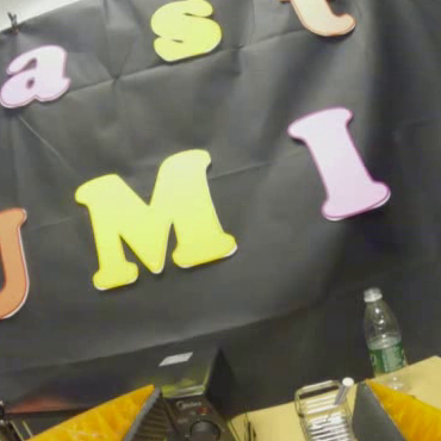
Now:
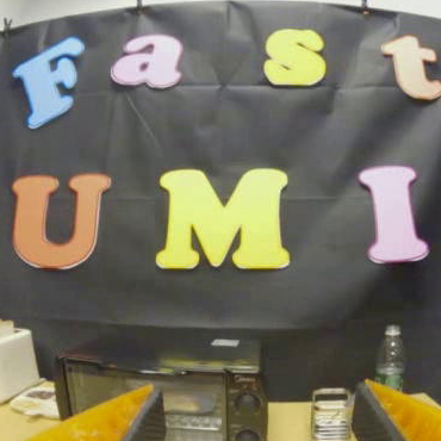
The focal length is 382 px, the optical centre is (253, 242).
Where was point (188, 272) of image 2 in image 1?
[131, 287]
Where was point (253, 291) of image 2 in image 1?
[206, 289]
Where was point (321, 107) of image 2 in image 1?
[227, 72]
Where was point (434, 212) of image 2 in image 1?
[384, 149]
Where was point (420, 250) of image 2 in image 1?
[380, 194]
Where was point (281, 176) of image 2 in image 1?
[203, 155]
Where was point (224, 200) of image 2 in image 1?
[147, 198]
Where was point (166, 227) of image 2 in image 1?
[94, 244]
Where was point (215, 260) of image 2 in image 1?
[155, 266]
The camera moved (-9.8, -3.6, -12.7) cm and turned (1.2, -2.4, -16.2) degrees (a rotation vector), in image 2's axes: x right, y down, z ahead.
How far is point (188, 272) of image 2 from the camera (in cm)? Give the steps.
In image 1: (131, 287)
Lens distortion: too large to triangulate
Depth: about 100.6 cm
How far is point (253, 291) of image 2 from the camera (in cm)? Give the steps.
In image 1: (206, 289)
Lens distortion: too large to triangulate
Depth: about 99.7 cm
